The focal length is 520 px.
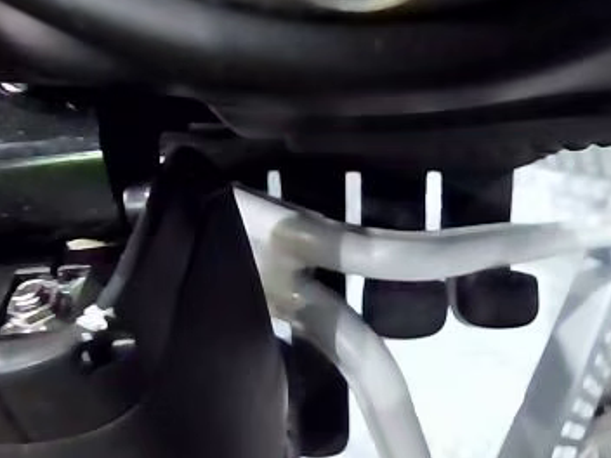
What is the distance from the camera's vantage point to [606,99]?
2.65 inches

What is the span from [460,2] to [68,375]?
0.052 m

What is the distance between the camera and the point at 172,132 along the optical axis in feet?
0.238

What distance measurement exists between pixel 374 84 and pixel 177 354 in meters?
0.036

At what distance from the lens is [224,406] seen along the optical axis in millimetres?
64

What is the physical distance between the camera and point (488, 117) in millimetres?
68

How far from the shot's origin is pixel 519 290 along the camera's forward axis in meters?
0.124

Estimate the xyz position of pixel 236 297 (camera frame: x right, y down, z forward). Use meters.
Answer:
(-0.009, 0.009, 0.068)

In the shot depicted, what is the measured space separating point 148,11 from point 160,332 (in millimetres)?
31

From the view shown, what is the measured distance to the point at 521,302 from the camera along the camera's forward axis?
125 millimetres

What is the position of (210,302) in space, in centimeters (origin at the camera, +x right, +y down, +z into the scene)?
(-1.1, 0.9, 6.3)

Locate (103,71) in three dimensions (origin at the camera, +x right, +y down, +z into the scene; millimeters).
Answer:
(-21, -16, 55)

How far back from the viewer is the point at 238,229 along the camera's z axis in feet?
0.232

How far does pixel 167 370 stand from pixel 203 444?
0.041ft

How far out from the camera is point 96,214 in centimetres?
6.1

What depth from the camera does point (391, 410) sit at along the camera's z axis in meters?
0.102

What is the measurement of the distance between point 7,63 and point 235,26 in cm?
2.5

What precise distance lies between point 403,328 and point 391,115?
0.213 feet
